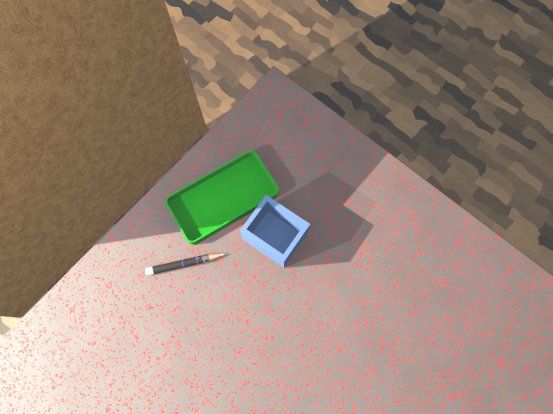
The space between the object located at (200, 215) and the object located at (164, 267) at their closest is 2.0cm.
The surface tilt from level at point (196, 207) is 0 degrees.
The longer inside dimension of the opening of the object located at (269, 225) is 6.4cm.
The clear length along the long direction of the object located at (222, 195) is 15.8cm.
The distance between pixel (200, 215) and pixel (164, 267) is 9.8cm.
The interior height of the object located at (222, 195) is 1.6cm.
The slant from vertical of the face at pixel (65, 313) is 90 degrees.
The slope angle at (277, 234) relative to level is 0 degrees.
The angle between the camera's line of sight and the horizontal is 73 degrees.
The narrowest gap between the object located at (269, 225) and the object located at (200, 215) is 0.5cm.
